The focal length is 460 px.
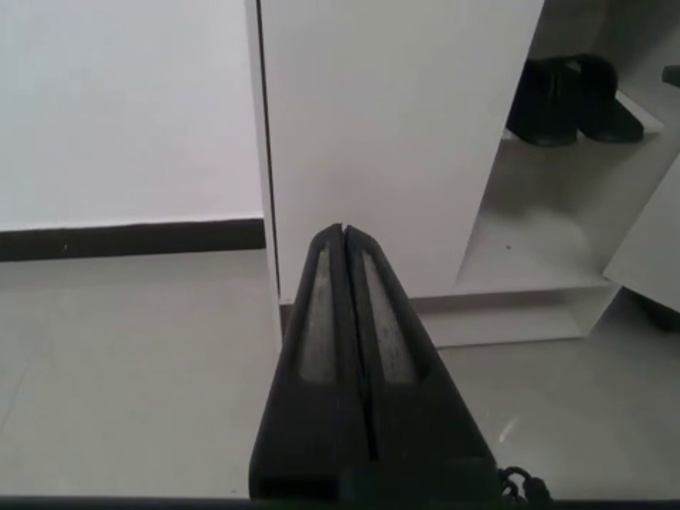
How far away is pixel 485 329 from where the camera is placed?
72.4cm

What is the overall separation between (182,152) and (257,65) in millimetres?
348

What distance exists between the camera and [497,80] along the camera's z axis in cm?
41.9

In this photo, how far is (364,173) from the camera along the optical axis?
0.466 m

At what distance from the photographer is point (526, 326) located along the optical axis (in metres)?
0.734

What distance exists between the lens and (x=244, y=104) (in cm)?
63.8

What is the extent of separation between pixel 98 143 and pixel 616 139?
668 mm

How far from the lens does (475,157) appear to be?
0.473m

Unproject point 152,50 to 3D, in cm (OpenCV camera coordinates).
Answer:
(-24.6, -26.8, 57.8)

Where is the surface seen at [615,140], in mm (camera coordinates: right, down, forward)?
(296, -123, 513)

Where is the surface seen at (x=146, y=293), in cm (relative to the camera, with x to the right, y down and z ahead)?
(-31.6, 6.3, 71.8)

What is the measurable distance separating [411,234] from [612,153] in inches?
11.80

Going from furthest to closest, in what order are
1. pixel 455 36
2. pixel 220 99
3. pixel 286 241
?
pixel 220 99
pixel 286 241
pixel 455 36

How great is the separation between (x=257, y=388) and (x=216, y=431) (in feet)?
0.258

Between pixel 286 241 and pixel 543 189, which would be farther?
pixel 543 189

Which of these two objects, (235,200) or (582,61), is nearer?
(582,61)

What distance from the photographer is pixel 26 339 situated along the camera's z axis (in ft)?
2.128

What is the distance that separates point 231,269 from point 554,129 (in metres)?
0.511

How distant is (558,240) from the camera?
2.189 ft

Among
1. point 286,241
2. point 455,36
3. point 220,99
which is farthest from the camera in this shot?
point 220,99

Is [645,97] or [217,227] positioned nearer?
[645,97]

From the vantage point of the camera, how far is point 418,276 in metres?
0.584

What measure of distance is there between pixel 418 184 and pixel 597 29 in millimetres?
371
